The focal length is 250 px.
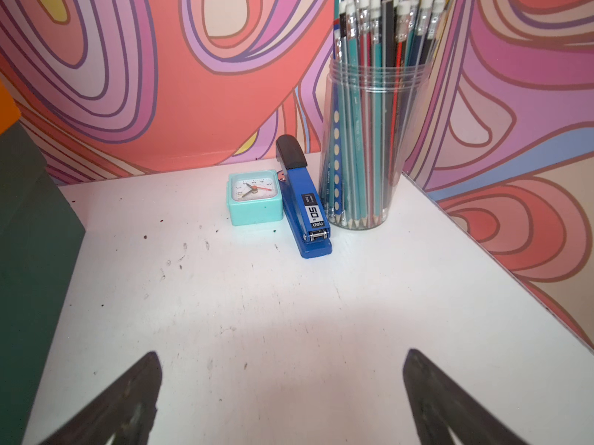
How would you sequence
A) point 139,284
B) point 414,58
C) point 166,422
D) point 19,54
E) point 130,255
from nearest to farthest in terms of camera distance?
1. point 166,422
2. point 414,58
3. point 139,284
4. point 130,255
5. point 19,54

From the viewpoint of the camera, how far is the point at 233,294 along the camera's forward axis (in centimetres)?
22.2

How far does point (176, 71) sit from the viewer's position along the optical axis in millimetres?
336

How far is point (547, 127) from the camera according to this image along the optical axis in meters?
0.245

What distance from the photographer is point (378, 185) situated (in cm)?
26.3

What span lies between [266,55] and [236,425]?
39.2 centimetres

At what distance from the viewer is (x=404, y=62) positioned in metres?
0.195

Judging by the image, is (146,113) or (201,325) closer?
(201,325)

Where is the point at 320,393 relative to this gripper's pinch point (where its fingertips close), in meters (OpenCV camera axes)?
(0.020, 0.058, 0.075)

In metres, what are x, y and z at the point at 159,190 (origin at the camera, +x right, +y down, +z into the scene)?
(-0.189, -0.042, 0.332)

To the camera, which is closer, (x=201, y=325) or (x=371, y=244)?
(x=201, y=325)

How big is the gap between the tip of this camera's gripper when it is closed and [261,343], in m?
0.107

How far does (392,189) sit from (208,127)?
28.8 cm

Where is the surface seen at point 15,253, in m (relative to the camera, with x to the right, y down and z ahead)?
(-0.210, 0.021, 0.174)

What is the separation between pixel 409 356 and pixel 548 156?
0.880 ft

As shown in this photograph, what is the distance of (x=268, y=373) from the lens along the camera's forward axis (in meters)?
0.177

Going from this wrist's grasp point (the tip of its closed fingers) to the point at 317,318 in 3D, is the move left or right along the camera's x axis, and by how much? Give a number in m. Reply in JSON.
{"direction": "right", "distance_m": 0.021}

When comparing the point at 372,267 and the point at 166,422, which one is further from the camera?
the point at 372,267

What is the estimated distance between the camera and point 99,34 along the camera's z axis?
0.967ft

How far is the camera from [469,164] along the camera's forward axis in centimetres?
32.7

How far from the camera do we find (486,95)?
0.963ft

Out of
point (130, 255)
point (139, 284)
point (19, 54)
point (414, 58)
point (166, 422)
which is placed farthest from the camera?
point (19, 54)

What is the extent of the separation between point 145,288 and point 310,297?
151 millimetres

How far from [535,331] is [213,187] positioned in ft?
1.186

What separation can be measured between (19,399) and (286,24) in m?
0.432

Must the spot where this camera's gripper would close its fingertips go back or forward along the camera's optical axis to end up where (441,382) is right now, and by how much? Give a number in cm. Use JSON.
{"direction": "back", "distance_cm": 1.8}

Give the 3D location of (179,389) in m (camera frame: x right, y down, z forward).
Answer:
(-0.081, 0.106, 0.166)
